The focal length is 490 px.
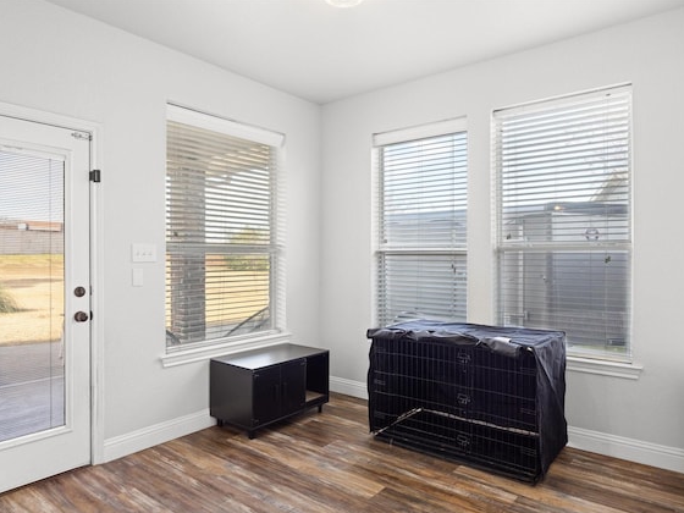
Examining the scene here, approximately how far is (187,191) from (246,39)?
3.72 feet

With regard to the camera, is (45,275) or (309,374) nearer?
(45,275)

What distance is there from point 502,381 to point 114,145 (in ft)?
9.28

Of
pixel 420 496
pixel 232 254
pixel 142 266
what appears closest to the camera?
pixel 420 496

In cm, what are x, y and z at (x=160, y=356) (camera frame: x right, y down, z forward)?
(-124, 68, 331)

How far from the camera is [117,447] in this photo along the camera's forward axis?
3.04m

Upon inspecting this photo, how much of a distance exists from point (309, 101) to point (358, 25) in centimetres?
151

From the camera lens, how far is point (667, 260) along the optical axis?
9.79 ft

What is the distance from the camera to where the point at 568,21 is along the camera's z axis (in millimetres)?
3045

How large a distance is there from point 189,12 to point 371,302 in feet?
8.60

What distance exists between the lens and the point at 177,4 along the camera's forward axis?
2.79 metres

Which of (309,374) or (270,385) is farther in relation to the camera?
(309,374)

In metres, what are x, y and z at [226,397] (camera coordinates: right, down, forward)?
(-0.84, 1.02, 3.52)

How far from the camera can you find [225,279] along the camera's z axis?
3.86 metres

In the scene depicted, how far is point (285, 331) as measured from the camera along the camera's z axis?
4312mm

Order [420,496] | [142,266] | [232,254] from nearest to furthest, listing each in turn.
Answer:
[420,496]
[142,266]
[232,254]

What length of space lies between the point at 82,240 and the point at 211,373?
1.35 metres

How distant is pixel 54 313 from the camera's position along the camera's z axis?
109 inches

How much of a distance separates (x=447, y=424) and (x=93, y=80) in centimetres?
316

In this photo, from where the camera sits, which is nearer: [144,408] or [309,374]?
[144,408]

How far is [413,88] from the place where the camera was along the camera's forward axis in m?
4.04

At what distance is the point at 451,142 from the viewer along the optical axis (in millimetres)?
3908

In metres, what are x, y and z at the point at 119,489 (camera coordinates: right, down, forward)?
(-1.22, 1.27, 2.64)
